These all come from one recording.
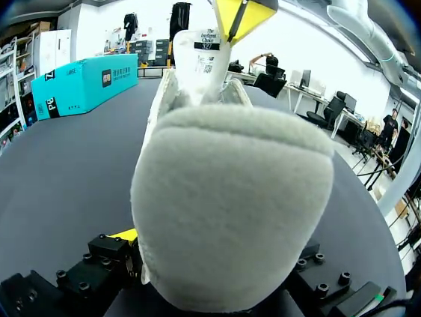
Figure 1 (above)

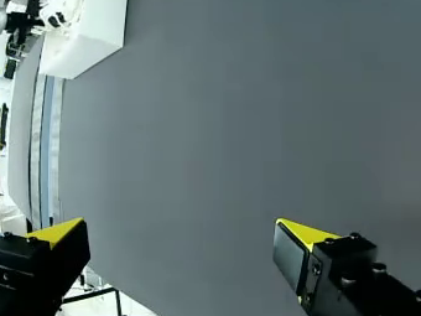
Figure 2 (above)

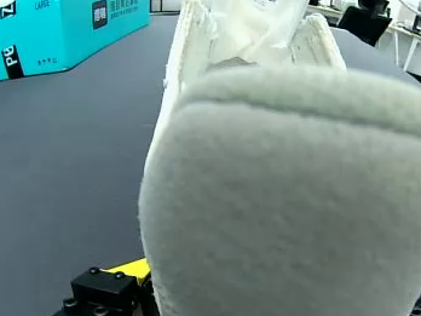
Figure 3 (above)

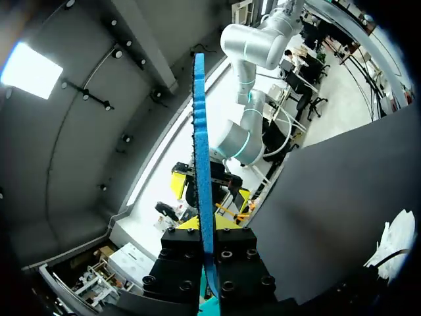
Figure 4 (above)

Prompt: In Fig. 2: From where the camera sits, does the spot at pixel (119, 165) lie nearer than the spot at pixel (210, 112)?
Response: No

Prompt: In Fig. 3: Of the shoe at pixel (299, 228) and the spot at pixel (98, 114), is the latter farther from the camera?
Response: Yes

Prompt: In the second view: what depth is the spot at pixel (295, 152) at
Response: About 1 ft

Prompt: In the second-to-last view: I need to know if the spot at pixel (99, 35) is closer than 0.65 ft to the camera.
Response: No

